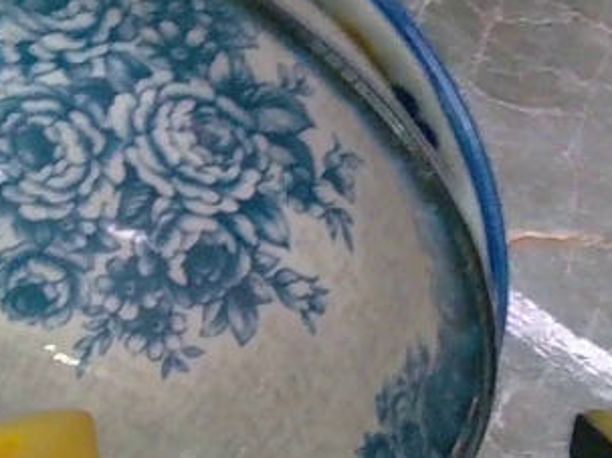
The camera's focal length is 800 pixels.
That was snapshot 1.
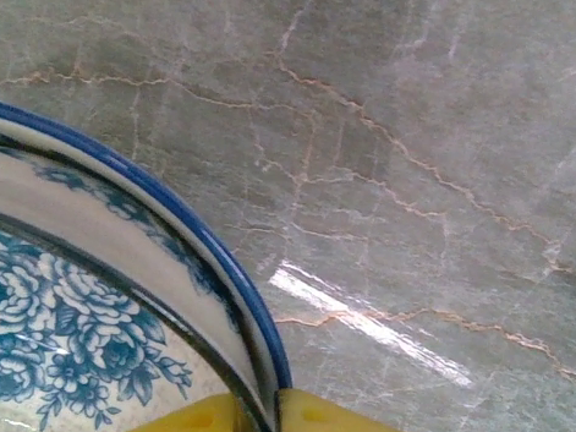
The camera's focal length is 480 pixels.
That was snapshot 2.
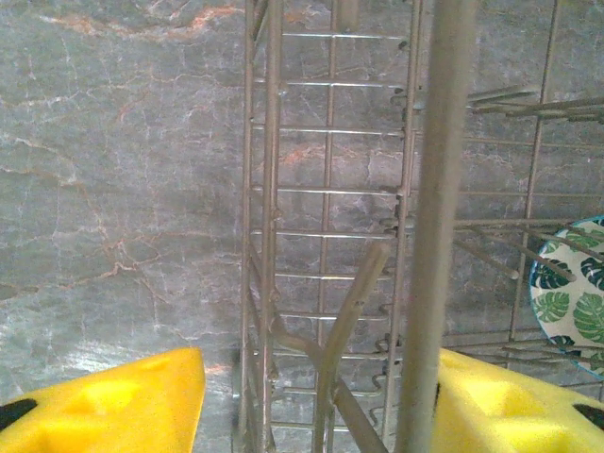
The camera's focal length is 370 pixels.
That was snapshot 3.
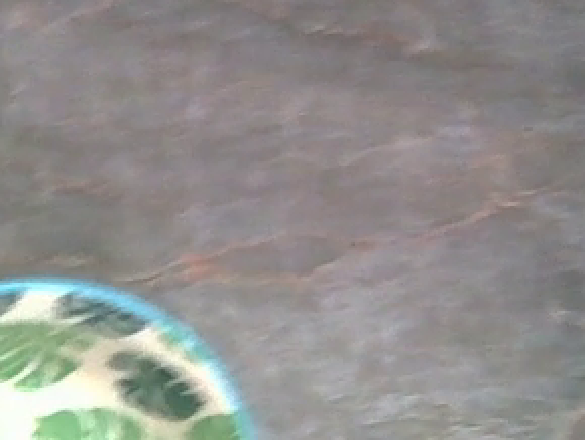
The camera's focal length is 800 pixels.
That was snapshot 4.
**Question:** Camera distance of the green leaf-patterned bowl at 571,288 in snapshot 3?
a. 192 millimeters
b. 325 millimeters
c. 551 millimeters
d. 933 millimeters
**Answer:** b

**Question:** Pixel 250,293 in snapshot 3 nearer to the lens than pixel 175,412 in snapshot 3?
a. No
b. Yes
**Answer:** a

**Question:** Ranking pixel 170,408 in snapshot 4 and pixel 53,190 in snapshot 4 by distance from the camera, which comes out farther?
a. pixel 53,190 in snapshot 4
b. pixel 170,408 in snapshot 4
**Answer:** a

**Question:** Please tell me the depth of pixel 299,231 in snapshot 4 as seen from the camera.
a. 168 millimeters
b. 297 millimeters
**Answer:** b

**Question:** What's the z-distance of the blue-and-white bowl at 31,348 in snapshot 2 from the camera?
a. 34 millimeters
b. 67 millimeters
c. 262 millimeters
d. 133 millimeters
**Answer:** d

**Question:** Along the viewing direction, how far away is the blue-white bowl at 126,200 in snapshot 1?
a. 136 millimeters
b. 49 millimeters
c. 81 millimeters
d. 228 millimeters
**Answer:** a

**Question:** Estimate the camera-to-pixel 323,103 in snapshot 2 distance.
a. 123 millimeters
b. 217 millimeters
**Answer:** a

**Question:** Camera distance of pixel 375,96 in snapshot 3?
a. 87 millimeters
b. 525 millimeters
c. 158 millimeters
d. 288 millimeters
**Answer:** d

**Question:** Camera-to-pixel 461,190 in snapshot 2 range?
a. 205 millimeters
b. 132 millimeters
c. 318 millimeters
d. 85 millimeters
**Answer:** b

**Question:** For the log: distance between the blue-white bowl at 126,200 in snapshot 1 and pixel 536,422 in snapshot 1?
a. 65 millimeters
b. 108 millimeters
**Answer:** b

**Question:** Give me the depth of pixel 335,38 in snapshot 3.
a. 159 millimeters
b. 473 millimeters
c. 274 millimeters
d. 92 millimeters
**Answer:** c

